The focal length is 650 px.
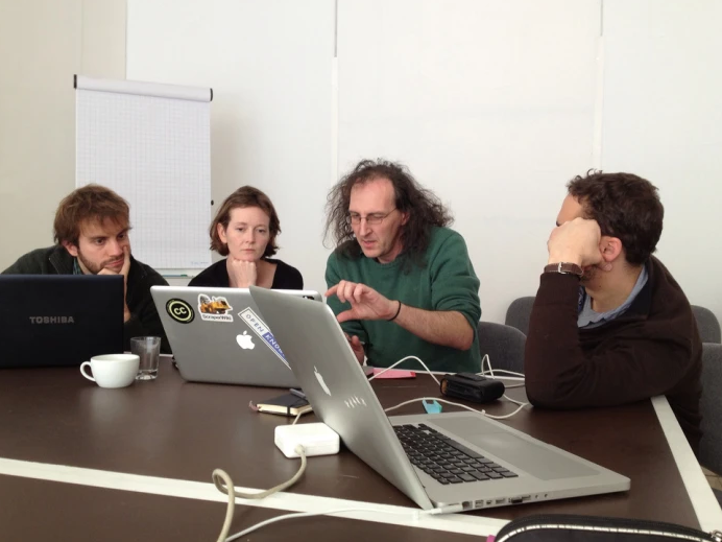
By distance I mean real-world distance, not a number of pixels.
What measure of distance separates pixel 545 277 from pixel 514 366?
86 centimetres

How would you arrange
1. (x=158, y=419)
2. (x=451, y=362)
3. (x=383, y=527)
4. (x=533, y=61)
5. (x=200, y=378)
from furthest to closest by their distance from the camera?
(x=533, y=61) → (x=451, y=362) → (x=200, y=378) → (x=158, y=419) → (x=383, y=527)

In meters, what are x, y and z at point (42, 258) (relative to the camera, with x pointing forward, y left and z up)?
(2.22, 1.09, 0.04)

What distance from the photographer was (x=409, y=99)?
3617 millimetres

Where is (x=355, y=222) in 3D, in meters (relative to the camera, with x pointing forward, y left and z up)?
(2.27, 0.02, 0.17)

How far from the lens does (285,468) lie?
3.05ft

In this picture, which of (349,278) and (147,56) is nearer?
(349,278)

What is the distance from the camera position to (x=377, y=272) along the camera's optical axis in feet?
7.60

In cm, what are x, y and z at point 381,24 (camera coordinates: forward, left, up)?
(363, -11, 137)

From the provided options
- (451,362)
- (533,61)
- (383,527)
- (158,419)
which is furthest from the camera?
(533,61)

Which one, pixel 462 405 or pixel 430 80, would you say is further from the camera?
pixel 430 80

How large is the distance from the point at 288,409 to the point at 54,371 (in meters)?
0.75

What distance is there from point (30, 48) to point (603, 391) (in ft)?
10.5

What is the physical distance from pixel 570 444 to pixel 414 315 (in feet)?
2.69

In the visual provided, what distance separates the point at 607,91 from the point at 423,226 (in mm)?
1737

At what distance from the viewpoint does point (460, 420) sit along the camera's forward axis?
3.78 feet

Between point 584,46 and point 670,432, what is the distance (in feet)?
9.15

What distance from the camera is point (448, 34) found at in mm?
3568

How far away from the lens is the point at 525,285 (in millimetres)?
3535

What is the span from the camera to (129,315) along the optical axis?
2.13 meters

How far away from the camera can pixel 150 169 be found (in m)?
3.52

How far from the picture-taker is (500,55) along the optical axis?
11.6 feet

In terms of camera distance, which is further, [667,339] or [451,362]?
[451,362]
